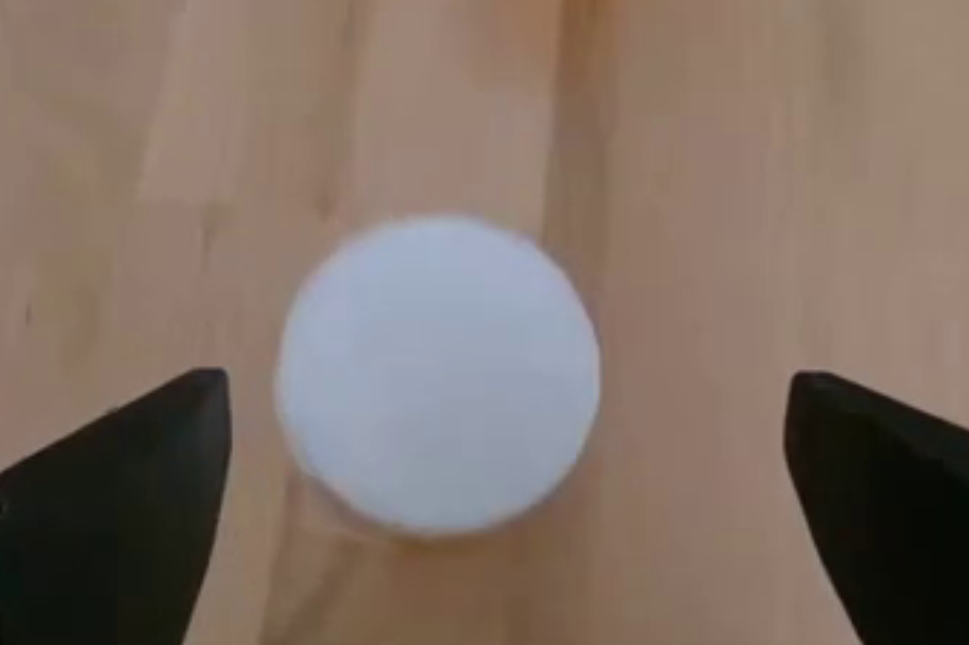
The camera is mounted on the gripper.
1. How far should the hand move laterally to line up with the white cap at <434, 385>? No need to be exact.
Should be 1 centimetre to the left.
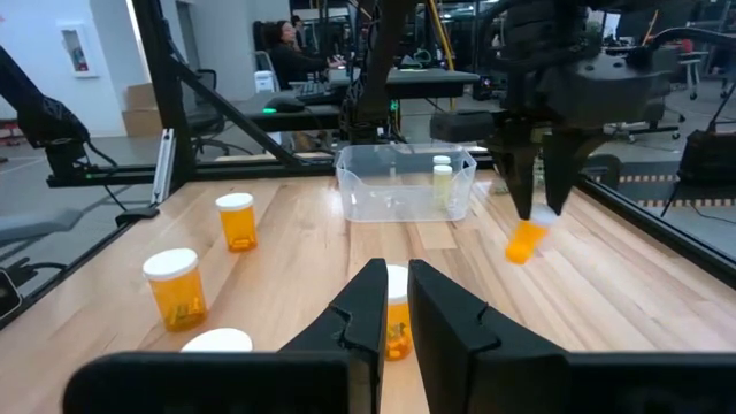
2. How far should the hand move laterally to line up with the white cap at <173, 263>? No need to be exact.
Should be 18 centimetres to the left.
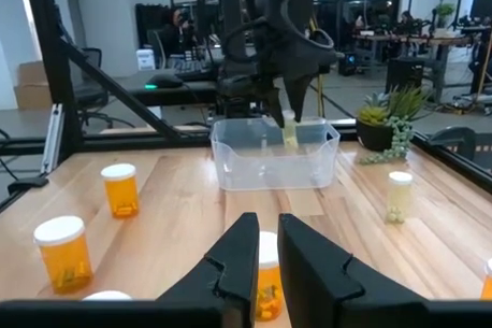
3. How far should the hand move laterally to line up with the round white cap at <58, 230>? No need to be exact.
Should be 18 centimetres to the left.
